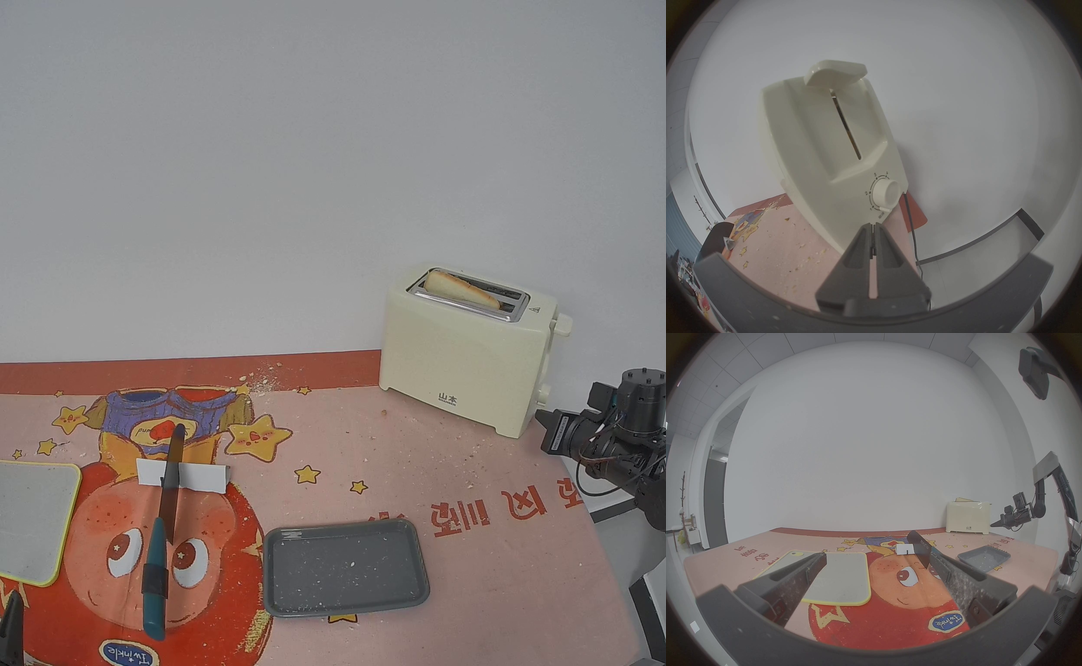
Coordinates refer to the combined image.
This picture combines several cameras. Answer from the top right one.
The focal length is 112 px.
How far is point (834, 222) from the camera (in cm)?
7.5
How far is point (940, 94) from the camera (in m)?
0.218
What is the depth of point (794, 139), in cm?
6.0
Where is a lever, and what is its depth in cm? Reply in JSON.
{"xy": [836, 73], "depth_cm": 6.2}
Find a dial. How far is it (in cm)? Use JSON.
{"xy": [884, 194], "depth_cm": 9.7}
